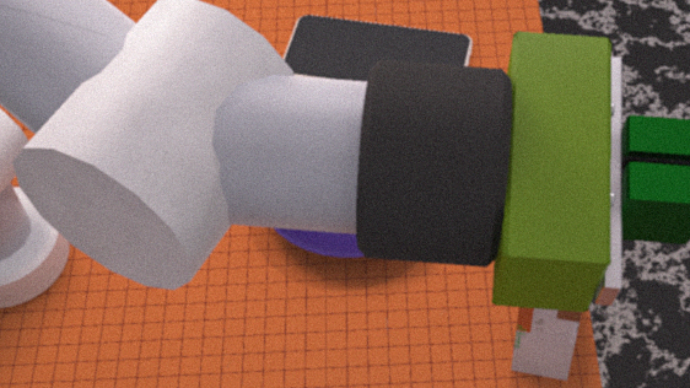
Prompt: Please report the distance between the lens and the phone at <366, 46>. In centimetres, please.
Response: 92.0 cm

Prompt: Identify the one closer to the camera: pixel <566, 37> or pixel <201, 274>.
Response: Pixel <566, 37>

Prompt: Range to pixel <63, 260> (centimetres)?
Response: 80.3 cm

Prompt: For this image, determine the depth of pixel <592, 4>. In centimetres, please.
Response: 223.5 cm

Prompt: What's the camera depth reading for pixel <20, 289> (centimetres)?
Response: 77.7 cm

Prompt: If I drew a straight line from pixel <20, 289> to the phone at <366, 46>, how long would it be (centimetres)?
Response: 35.0 cm

